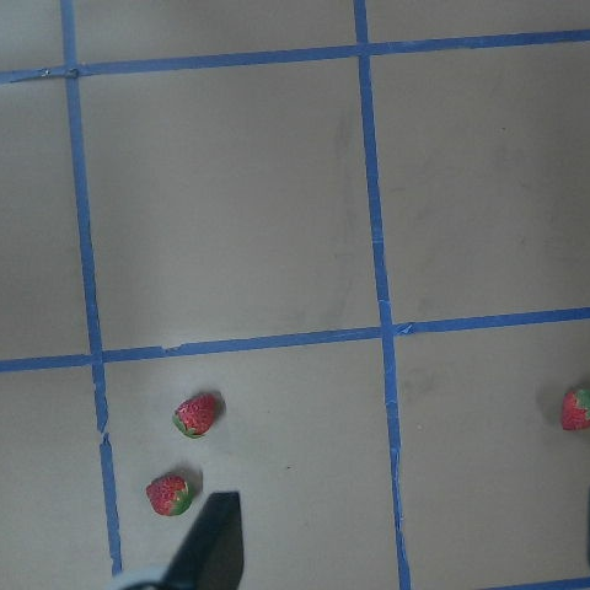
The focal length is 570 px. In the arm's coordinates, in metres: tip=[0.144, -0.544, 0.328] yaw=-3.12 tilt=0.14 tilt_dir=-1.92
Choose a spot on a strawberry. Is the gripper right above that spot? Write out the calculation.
Strawberry: at (583, 406)
Spot straight below the gripper: (367, 376)
Gap right in the image ≈ 0.177 m
Gap up in the image ≈ -0.025 m
Image right, in the arm's axes = (cos(yaw), sin(yaw)) = (cos(-3.12), sin(-3.12)) = (-1.000, -0.022)
Image up, in the arm's axes = (-sin(yaw), cos(yaw)) = (0.022, -1.000)
Move = gap right × image right + gap up × image up = 0.177 × (-1.000, -0.022) + (-0.025) × (0.022, -1.000) = (-0.178, 0.021) m
New position = tip + move = (0.144, -0.544) + (-0.178, 0.021) = (-0.034, -0.523) m
Length of the move = √((-0.178)² + 0.021²) = 0.179 m
Lined up (within 0.02 m)? 0.179 ≥ 0.02, so no
